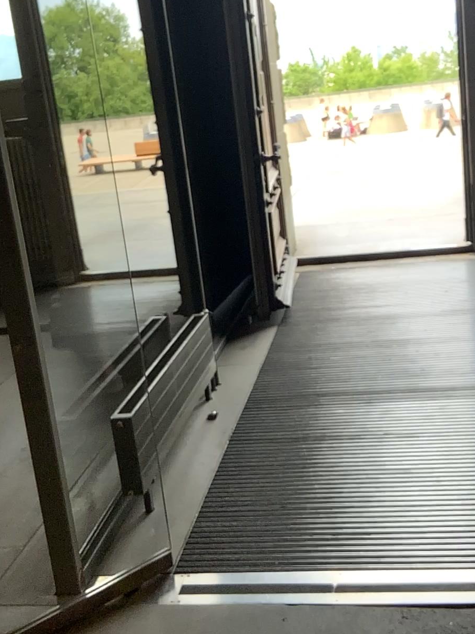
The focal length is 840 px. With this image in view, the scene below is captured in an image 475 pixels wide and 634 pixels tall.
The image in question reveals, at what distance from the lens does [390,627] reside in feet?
7.32

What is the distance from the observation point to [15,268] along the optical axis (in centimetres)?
233

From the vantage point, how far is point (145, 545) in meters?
2.79

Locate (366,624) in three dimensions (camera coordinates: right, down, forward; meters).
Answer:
(0.34, 0.81, 2.26)

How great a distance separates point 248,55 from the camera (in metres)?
4.66

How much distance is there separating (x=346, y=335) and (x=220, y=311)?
74 cm

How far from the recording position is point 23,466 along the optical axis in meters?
3.51

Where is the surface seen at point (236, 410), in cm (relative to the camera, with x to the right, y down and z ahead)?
(0, 42, 380)

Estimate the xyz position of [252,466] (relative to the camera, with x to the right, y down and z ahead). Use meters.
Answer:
(0.06, 0.57, 3.25)

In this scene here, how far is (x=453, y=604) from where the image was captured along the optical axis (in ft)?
7.52

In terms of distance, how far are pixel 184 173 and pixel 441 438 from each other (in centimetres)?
181

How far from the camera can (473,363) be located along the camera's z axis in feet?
13.0

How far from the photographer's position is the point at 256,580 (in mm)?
2512

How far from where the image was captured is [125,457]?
3108 mm

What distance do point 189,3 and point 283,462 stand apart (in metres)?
2.49
